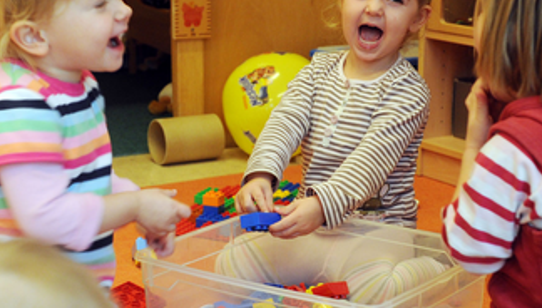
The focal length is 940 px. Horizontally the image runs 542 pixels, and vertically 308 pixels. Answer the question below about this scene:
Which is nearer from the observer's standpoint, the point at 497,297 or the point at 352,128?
the point at 497,297

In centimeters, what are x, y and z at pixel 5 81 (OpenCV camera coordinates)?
(-32, -9, 116)

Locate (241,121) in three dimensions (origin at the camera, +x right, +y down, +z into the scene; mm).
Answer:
(-75, -85, 2472)

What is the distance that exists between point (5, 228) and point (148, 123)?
1698 millimetres

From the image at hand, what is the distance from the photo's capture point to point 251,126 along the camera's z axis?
246cm

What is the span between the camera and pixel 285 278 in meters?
1.56

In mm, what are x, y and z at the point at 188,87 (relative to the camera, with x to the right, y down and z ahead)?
(-225, -180, 2605)

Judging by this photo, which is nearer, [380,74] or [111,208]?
[111,208]

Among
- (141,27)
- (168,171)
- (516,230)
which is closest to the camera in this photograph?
(516,230)

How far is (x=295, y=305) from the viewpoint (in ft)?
4.26

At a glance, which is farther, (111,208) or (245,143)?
(245,143)

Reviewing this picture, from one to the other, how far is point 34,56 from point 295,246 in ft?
1.81

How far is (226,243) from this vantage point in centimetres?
155

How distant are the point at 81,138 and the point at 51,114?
6 cm

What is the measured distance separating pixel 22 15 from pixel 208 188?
1.07 meters

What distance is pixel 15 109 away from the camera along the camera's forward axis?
1140 millimetres

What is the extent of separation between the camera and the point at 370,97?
1574 millimetres

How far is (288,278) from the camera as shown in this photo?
1.56 meters

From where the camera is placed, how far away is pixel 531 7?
995mm

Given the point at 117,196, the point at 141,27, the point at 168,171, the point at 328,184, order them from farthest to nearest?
the point at 141,27 > the point at 168,171 > the point at 328,184 > the point at 117,196

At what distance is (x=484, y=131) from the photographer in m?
1.14

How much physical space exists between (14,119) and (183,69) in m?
1.47

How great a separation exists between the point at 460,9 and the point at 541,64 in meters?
1.34
